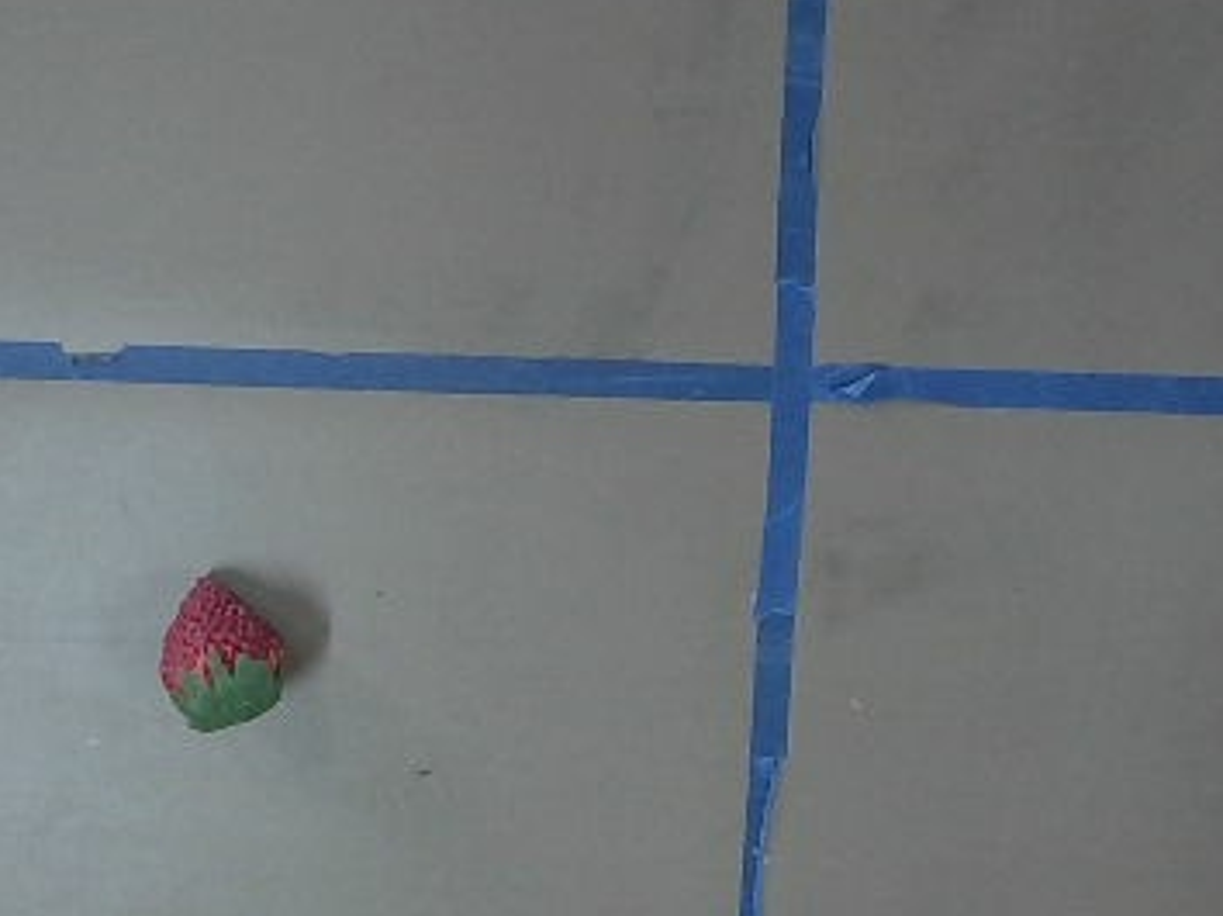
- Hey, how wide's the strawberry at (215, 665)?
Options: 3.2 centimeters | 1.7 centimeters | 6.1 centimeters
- 3.2 centimeters
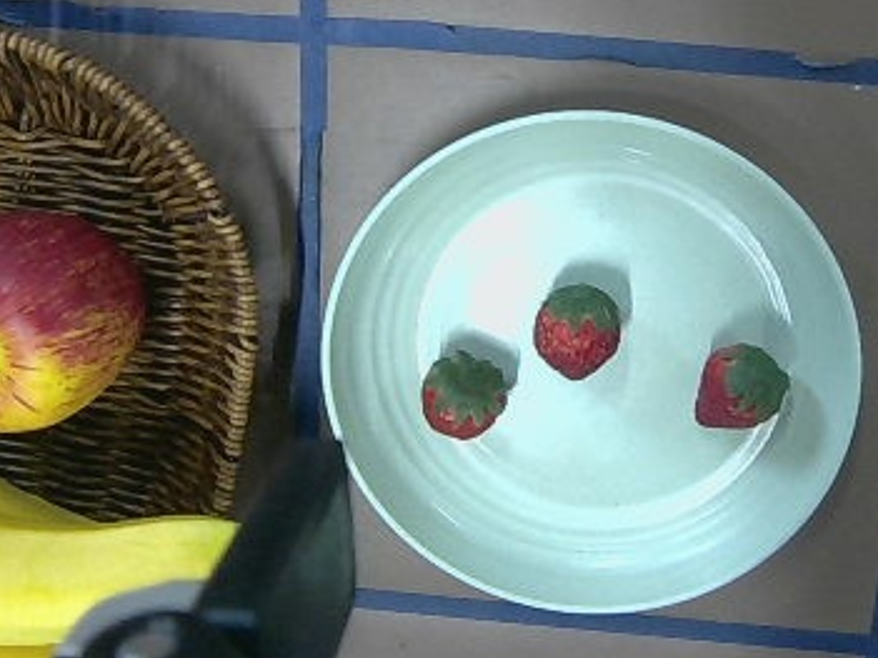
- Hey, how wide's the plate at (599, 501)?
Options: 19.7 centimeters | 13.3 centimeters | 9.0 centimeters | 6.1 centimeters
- 19.7 centimeters
